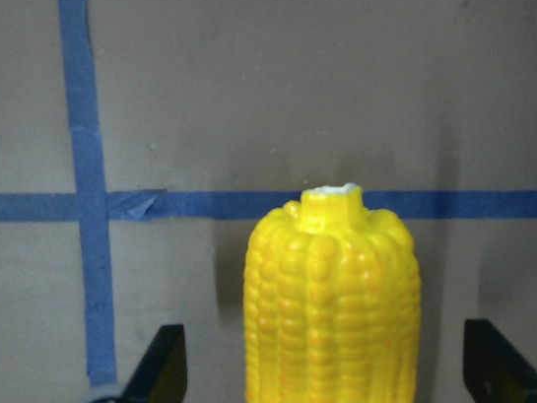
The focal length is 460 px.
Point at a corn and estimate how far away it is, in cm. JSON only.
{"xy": [332, 304], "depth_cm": 11.6}
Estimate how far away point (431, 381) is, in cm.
16.8
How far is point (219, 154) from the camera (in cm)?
15.3
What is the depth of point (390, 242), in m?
0.124
